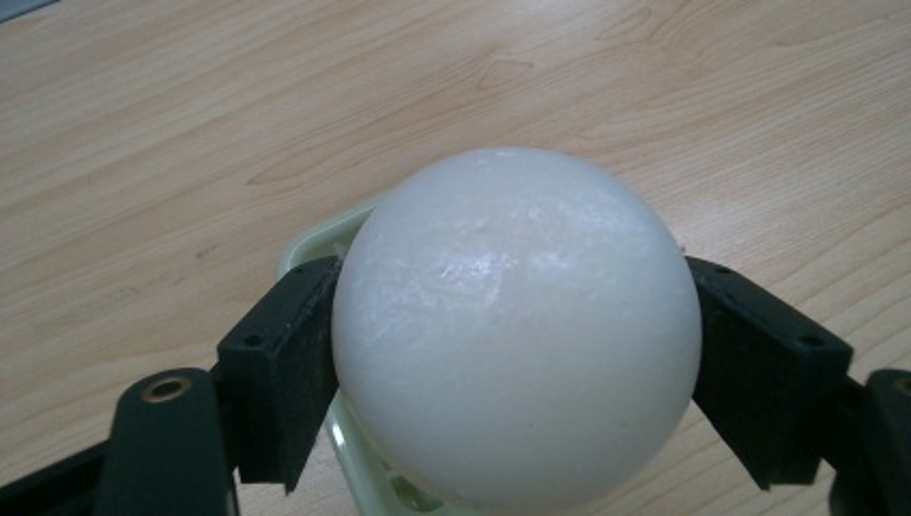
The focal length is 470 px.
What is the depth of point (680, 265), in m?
0.077
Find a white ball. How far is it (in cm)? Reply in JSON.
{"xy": [516, 338], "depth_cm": 6.8}
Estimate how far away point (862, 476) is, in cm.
6.1
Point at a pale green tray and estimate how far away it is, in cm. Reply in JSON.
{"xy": [387, 497], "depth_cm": 14.7}
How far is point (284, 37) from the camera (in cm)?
25.6
